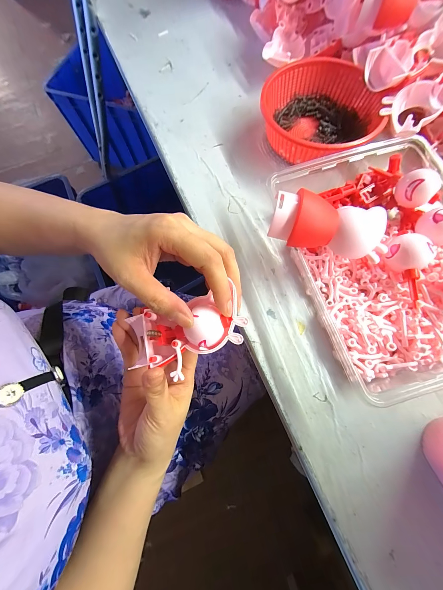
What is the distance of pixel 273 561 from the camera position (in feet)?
2.244

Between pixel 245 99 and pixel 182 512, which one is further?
pixel 182 512

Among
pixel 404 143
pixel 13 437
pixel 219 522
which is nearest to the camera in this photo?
pixel 13 437

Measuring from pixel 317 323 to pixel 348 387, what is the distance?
0.062 meters

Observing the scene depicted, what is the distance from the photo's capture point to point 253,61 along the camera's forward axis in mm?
330

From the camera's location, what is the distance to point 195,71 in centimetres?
34.9

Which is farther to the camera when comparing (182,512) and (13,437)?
(182,512)

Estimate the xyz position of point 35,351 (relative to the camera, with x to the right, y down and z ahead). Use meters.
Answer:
(-0.175, 0.053, 0.224)

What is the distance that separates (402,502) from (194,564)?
87.8 cm

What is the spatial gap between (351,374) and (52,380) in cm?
27.0

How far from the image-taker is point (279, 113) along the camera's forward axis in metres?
0.304

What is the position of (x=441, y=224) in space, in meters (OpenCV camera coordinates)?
(0.194, -0.062, 0.211)

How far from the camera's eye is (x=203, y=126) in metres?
0.317

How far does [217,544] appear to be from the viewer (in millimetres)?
733

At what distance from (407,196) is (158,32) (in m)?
0.461

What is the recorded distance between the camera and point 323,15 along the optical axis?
30.3cm

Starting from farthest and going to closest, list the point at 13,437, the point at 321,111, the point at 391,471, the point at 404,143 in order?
the point at 321,111 → the point at 404,143 → the point at 391,471 → the point at 13,437

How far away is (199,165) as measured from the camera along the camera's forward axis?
296 mm

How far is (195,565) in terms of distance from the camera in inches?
28.63

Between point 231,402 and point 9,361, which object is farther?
point 231,402

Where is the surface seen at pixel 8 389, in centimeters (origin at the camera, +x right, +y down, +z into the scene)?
(-16.7, 7.4, 18.7)

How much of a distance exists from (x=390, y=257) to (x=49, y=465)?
0.328 meters

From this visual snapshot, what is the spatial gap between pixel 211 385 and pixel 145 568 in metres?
0.866
